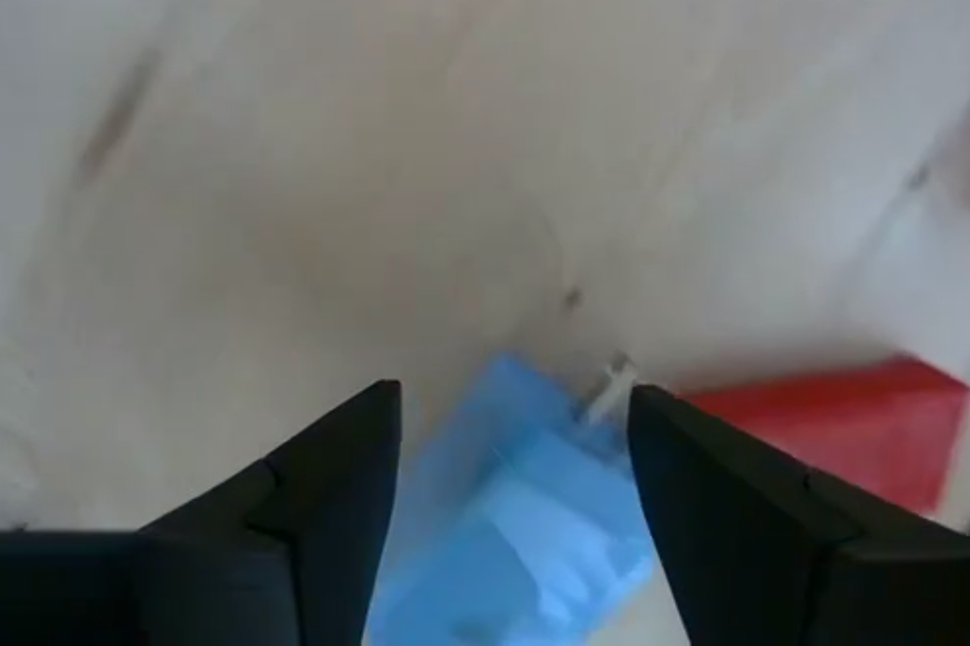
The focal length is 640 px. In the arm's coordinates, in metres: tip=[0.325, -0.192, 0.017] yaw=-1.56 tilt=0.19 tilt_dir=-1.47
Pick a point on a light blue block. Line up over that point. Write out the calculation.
Light blue block: pixel (519, 527)
Where the gripper would land: (484, 359)
Gap right in the image ≈ 0.004 m
Gap up in the image ≈ -0.029 m
Image right, in the arm's axes = (cos(yaw), sin(yaw)) = (cos(-1.56), sin(-1.56)) = (0.011, -1.000)
Image up, in the arm's axes = (-sin(yaw), cos(yaw)) = (1.000, 0.011)
Move = gap right * image right + gap up * image up = 0.004 * (0.011, -1.000) + (-0.029) * (1.000, 0.011) = (-0.029, -0.004) m
Goal = tip + move = (0.325, -0.192) + (-0.029, -0.004) = (0.296, -0.196) m
Distance to move = sqrt((-0.029)^2 + (-0.004)^2) = 0.029 m
Lined up to begin with (within 0.02 m)? 0.029 >= 0.02, so no
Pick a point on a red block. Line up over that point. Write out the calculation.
Red block: pixel (831, 429)
Where the gripper would land: (484, 359)
Gap right in the image ≈ 0.071 m
Gap up in the image ≈ -0.016 m
Image right, in the arm's axes = (cos(yaw), sin(yaw)) = (cos(-1.56), sin(-1.56)) = (0.011, -1.000)
Image up, in the arm's axes = (-sin(yaw), cos(yaw)) = (1.000, 0.011)
Move = gap right * image right + gap up * image up = 0.071 * (0.011, -1.000) + (-0.016) * (1.000, 0.011) = (-0.015, -0.071) m
Goal = tip + move = (0.325, -0.192) + (-0.015, -0.071) = (0.310, -0.263) m
Distance to move = sqrt((-0.015)^2 + (-0.071)^2) = 0.073 m
Lined up to begin with (within 0.02 m)? 0.073 >= 0.02, so no
